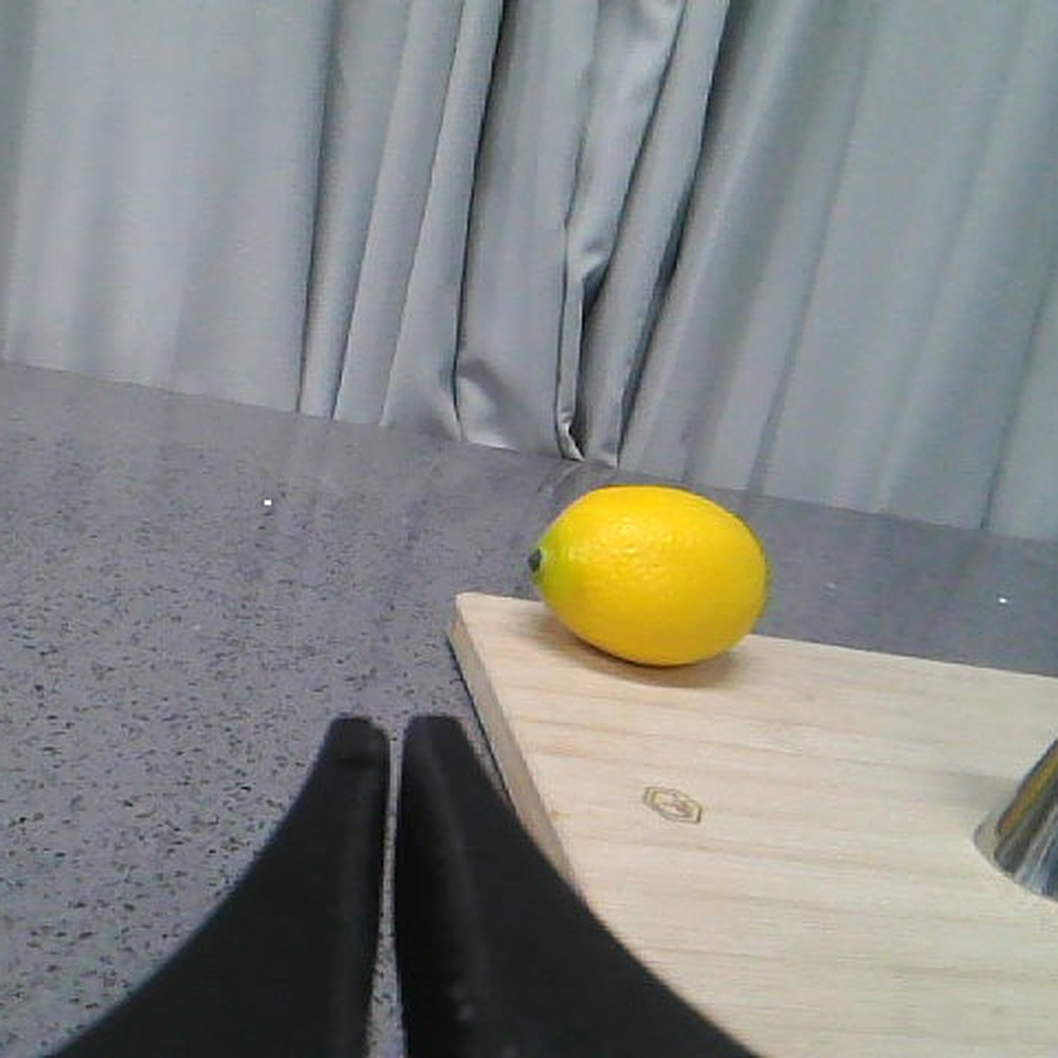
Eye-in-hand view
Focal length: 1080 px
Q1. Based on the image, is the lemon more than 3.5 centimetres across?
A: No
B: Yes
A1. B

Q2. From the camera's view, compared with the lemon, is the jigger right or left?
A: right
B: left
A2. A

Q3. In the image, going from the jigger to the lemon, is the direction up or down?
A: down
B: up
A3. B

